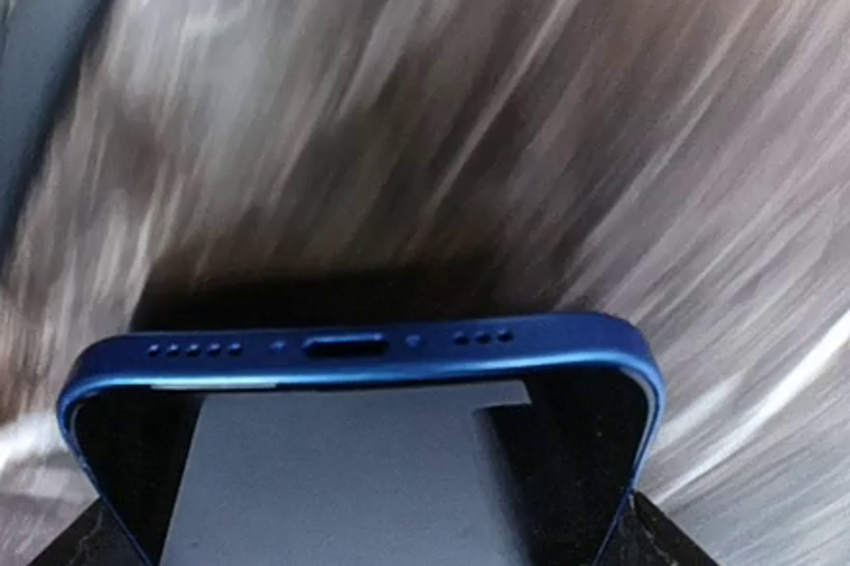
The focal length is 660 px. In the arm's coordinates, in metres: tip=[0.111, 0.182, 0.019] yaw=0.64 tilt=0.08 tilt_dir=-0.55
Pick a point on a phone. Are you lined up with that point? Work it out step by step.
Phone: at (393, 489)
Going straight down, the gripper lands at: (370, 532)
Gap right in the image ≈ 0.003 m
Gap up in the image ≈ 0.021 m
Image right, in the arm's axes = (cos(yaw), sin(yaw)) = (cos(0.64), sin(0.64)) = (0.802, 0.597)
Image up, in the arm's axes = (-sin(yaw), cos(yaw)) = (-0.597, 0.802)
Move = gap right * image right + gap up * image up = 0.003 * (0.802, 0.597) + 0.021 * (-0.597, 0.802) = (-0.010, 0.019) m
Goal = tip + move = (0.111, 0.182) + (-0.010, 0.019) = (0.101, 0.201) m
Length of the move = sqrt((-0.010)^2 + 0.019^2) = 0.021 m
Lined up (within 0.02 m)? 0.021 >= 0.02, so no
